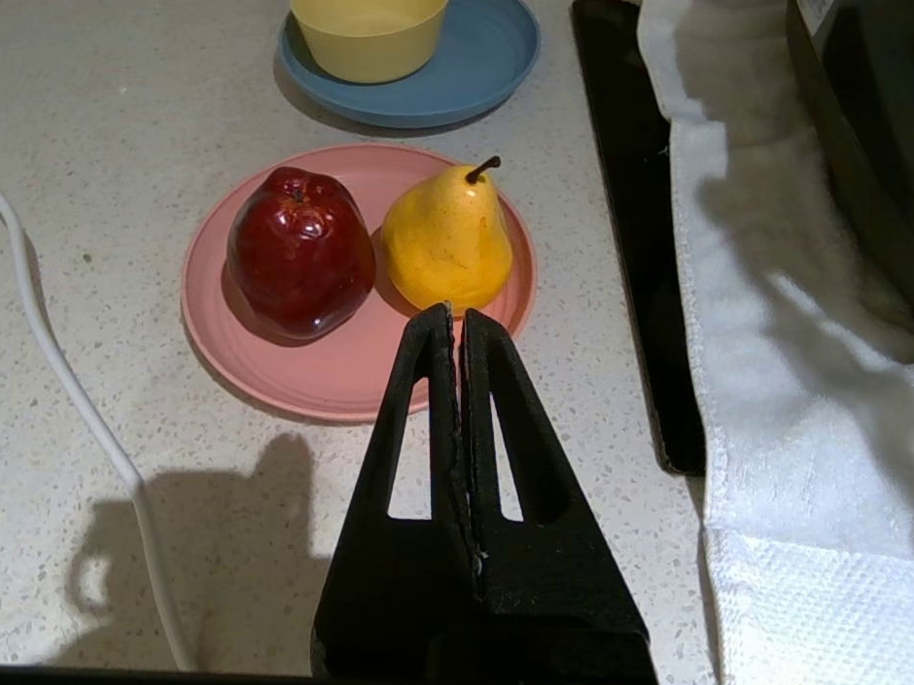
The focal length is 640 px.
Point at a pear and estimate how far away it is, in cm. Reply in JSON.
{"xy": [443, 229], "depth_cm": 31.6}
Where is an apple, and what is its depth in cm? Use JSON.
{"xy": [300, 260], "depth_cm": 30.3}
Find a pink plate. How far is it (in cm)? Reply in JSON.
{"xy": [318, 380], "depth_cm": 35.0}
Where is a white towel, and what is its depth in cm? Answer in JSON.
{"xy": [854, 411], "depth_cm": 33.0}
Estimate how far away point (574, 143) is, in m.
0.469
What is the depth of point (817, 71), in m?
0.391
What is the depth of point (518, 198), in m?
0.439
